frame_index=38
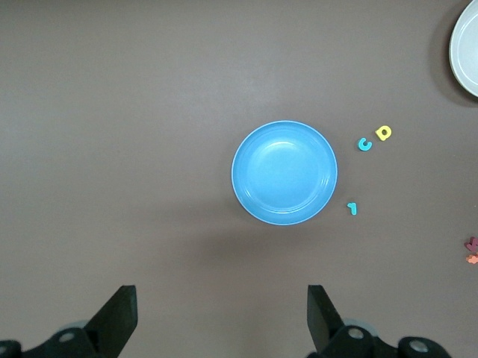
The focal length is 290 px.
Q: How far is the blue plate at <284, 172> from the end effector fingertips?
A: 16.3in
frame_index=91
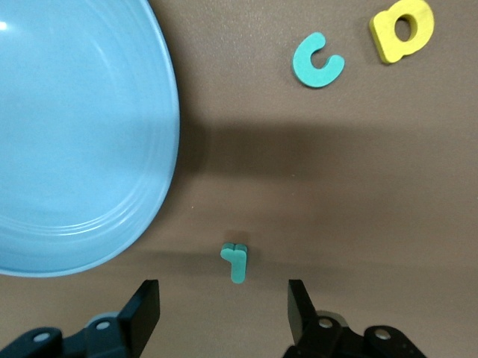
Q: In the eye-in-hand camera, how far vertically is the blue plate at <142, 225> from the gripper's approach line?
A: 1.6in up
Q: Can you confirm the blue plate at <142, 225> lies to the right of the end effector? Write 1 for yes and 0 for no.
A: 0
